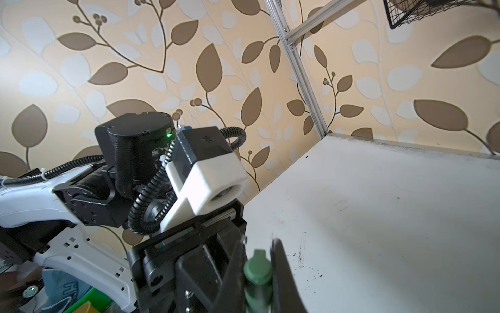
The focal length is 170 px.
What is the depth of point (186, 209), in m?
0.131
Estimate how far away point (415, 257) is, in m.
0.310
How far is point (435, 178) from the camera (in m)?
0.399
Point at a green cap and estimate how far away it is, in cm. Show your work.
Location: (257, 270)
Edge pixels: (258, 249), (258, 284)
Size in pixels = 284 - 249 = 35 px
True size ≈ 1.4 cm
Distance = focal length × true size / size in pixels = 170 × 1.4 / 35 = 6.8 cm
